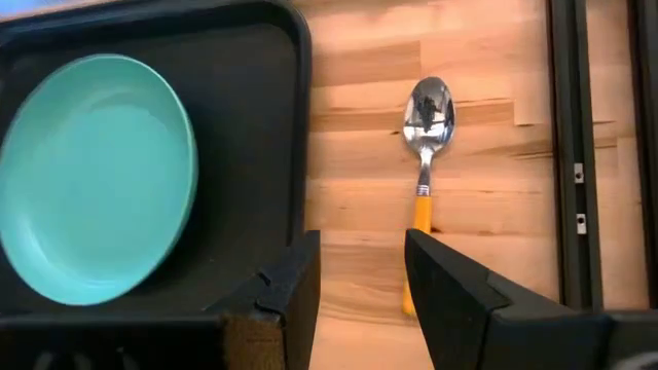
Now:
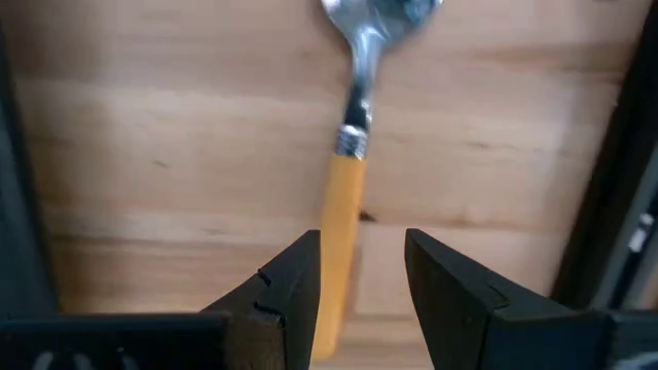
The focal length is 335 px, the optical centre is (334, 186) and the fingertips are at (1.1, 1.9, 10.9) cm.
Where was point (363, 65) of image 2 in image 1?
[425, 161]
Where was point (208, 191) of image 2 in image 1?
[362, 219]
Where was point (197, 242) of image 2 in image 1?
[356, 245]
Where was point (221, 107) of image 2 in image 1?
[368, 183]
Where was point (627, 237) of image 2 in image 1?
[574, 227]
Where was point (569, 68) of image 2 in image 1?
[523, 154]
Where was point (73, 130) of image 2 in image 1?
[312, 196]
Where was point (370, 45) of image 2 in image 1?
[427, 154]
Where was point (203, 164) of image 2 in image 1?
[360, 207]
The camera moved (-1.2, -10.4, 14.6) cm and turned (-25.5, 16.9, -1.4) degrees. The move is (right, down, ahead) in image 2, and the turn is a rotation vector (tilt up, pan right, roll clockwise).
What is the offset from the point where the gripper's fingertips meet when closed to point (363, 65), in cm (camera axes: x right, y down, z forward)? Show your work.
In image 1: (425, 161)
Lens distortion: small
Without the rotation = (425, 161) rotated by (25.5, -16.9, 1.4) degrees = (331, -1)
Parallax in y = -1 - 65 = -66 px
Pixels from centre = -1 - 186 = -187 px
Depth = (focal length * move down - pixels from centre * move ahead) / parallax = (335 * (-10.4) - (-187) * 14.6) / (-66) = (-3484 - (-2730.2)) / (-66) = -753.8 / (-66) = 11.4 cm
Right of the camera = (x - centre x) * depth / focal length = (363 - 334) * 11.4 / 335 = 1.0 cm
Down from the camera = (y - centre y) * depth / focal length = (65 - 186) * 11.4 / 335 = -4.1 cm
Offset = (right, down, depth) - fingertips = (1.0, -4.1, 11.4) - (1.1, 1.9, 10.9) = (-0.1, -6.0, 0.5) cm
Would the fingertips close on that exact spot? no
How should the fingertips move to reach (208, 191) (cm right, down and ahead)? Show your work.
In image 1: (362, 219)
Lens distortion: small
Without the rotation = (362, 219) rotated by (25.5, -16.9, 1.4) degrees = (260, 62)
Parallax in y = 62 - 191 = -129 px
Pixels from centre = 62 - 186 = -124 px
Depth = (focal length * move down - pixels from centre * move ahead) / parallax = (335 * (-10.4) - (-124) * 14.6) / (-129) = (-3484 - (-1810.4)) / (-129) = -1673.6 / (-129) = 13.0 cm
Right of the camera = (x - centre x) * depth / focal length = (208 - 334) * 13.0 / 335 = -4.9 cm
Down from the camera = (y - centre y) * depth / focal length = (191 - 186) * 13.0 / 335 = 0.2 cm
Offset = (right, down, depth) - fingertips = (-4.9, 0.2, 13.0) - (1.1, 1.9, 10.9) = (-6.0, -1.7, 2.1) cm
Would the fingertips close on that exact spot? no
